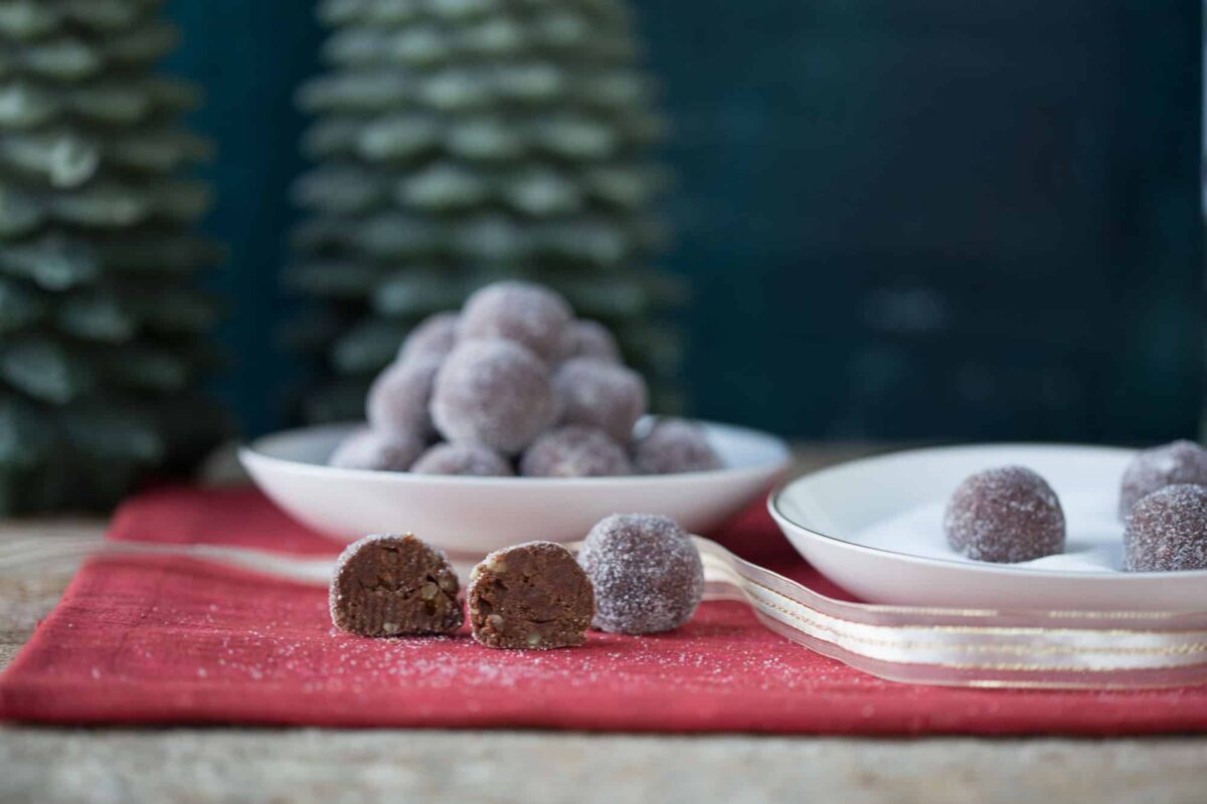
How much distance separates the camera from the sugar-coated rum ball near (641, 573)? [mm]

453 mm

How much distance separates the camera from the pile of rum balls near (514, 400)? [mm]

508 mm

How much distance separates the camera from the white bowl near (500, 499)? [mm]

495 mm

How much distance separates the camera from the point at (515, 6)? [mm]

664 mm

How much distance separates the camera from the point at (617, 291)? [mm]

666 mm

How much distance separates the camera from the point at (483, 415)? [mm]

508 mm

